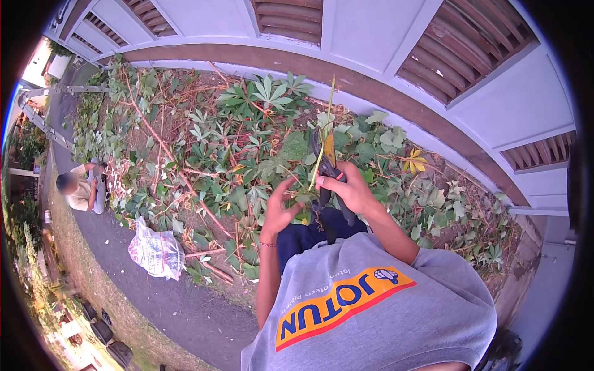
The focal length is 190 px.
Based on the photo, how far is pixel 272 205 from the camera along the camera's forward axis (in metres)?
0.440

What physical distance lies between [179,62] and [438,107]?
2.147 m

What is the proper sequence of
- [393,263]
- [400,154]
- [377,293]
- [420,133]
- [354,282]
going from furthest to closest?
[400,154]
[420,133]
[393,263]
[354,282]
[377,293]

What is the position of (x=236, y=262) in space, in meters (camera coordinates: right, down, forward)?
(-0.439, 0.596, 1.378)

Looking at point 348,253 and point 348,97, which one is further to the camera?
point 348,97

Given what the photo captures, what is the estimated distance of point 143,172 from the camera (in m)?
1.469

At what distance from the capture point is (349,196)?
0.292 meters

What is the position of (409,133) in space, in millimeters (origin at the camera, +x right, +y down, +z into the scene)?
(908, -416, 1233)

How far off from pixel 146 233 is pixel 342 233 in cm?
170.4

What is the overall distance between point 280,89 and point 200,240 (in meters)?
1.294

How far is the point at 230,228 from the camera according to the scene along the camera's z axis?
4.647 ft

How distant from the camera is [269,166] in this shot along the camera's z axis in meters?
0.442

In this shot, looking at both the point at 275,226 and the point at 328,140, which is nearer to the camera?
the point at 328,140

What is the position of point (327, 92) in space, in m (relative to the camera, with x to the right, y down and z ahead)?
(0.253, -0.671, 1.216)

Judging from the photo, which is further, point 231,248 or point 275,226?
point 231,248

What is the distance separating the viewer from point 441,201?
1.211m

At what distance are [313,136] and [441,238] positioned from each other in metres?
1.496

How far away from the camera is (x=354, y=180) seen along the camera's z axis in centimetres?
30.9

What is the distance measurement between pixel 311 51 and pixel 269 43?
10.01 inches

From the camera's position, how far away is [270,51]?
93.1 cm

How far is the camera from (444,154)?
3.894 feet

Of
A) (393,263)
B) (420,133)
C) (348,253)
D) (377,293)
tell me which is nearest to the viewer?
(377,293)

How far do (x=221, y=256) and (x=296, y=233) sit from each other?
3.472ft
